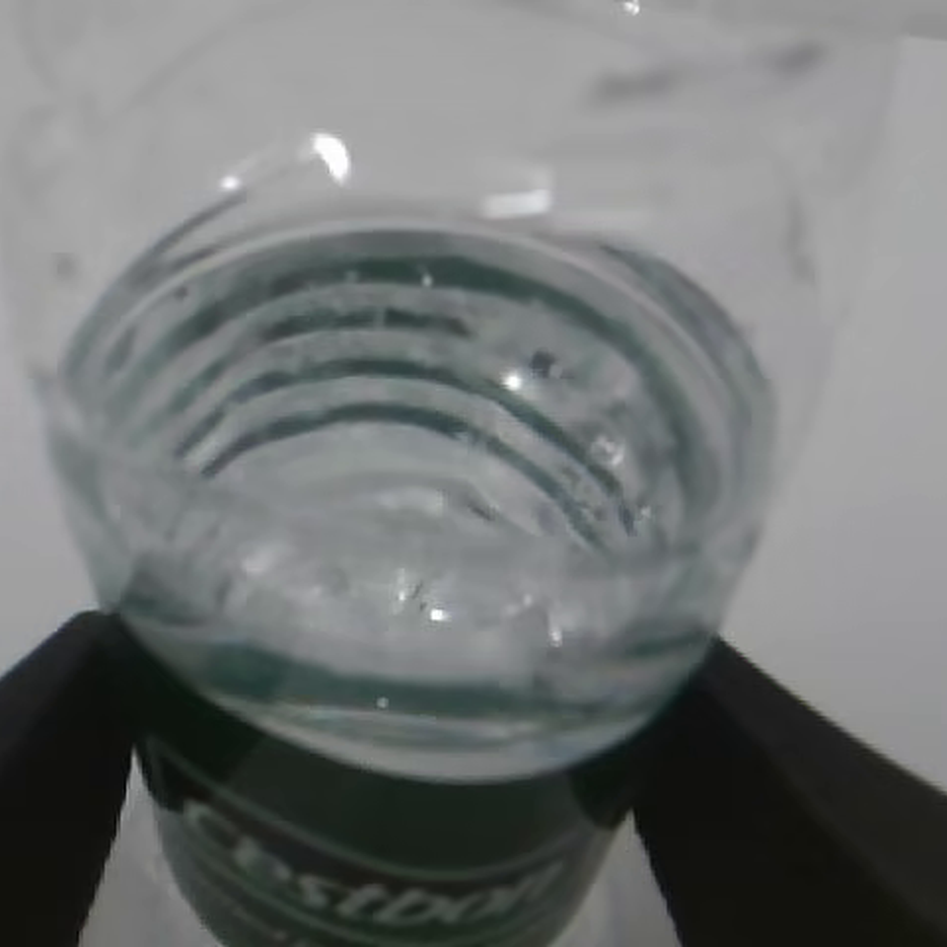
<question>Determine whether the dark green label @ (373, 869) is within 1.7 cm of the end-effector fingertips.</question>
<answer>no</answer>
